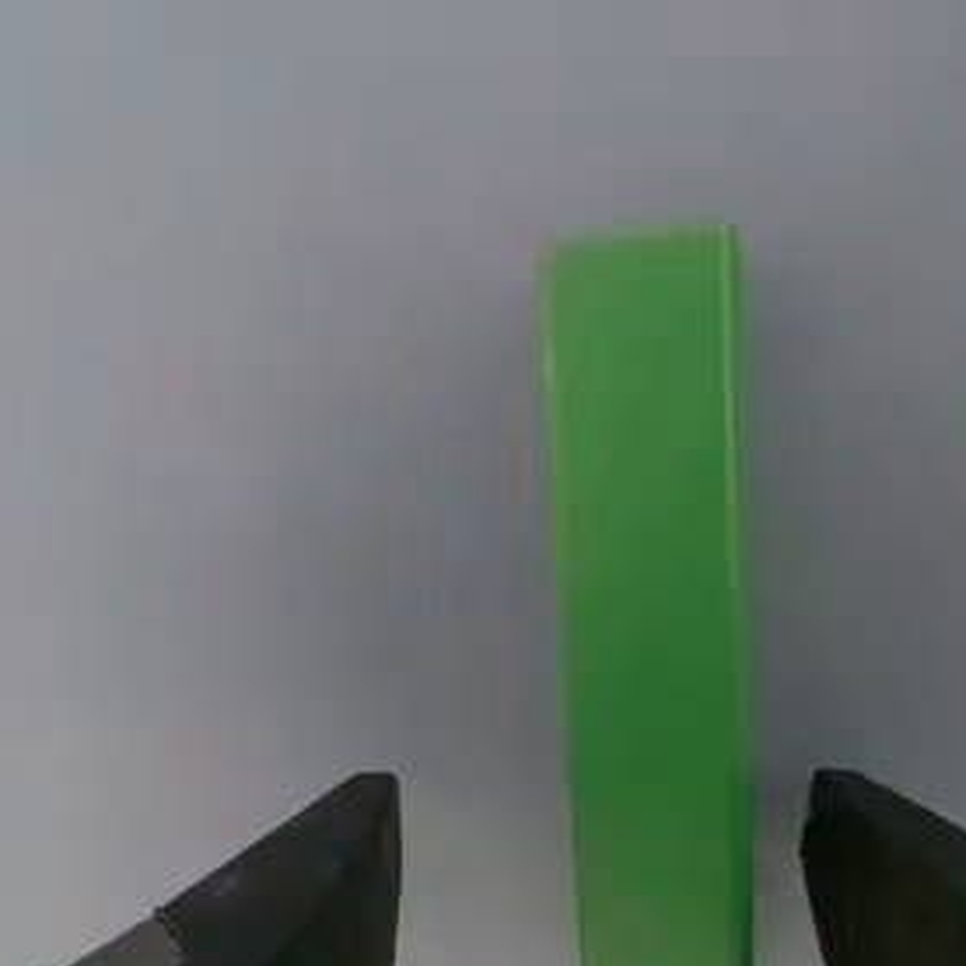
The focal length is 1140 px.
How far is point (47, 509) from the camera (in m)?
0.116
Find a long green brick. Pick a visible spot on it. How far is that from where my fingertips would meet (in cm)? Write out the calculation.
Where the fingertips would meet: pixel (615, 839), depth: about 11.0 cm
Long green brick: pixel (649, 666), depth: about 9.2 cm
Forward = object depth - fingertip depth = 9.2 - 11.0 = -1.8 cm
Right of the fingertips: about 0.1 cm
Down from the fingertips: about -1.7 cm
Total distance = sqrt(forward^2 + right^2 + down^2) = sqrt((-1.8)^2 + 0.1^2 + (-1.7)^2) = 2.5 cm
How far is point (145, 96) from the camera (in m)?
0.103
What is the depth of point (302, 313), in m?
0.106
